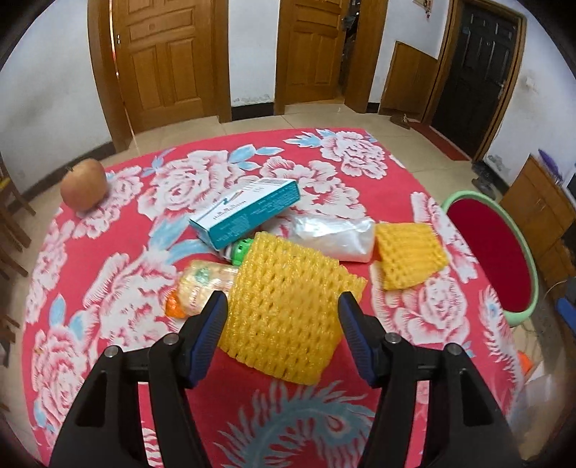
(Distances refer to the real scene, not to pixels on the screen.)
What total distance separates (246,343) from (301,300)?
42 mm

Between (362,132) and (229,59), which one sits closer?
(362,132)

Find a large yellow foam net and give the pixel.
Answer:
(288, 306)

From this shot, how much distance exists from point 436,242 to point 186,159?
1.052 ft

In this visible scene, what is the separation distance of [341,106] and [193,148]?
222.3 cm

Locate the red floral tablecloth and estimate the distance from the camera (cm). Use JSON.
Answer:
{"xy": [108, 270], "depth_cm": 16.1}

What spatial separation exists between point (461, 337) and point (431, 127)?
2920 millimetres

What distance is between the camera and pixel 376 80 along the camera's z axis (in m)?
1.626

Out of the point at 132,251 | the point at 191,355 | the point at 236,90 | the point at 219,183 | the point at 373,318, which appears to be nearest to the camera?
the point at 191,355

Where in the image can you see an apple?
[84, 184]

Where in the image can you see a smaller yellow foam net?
[409,257]

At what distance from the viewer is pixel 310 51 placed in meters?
1.487

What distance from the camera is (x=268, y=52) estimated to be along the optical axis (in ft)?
3.895

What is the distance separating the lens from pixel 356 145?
317 millimetres

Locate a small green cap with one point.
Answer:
(242, 248)

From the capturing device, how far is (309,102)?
6.352 ft

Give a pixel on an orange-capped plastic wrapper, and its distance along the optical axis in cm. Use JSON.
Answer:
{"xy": [196, 284], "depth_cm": 14.0}

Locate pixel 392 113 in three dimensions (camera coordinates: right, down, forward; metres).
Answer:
(1.200, -1.394, 1.970)

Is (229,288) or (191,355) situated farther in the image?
(229,288)

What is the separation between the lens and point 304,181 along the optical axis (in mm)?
247

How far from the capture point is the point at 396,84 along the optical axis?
1662 mm

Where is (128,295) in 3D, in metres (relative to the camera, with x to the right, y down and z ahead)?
(-0.134, 0.049, 0.150)

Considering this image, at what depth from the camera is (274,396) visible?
0.117 metres
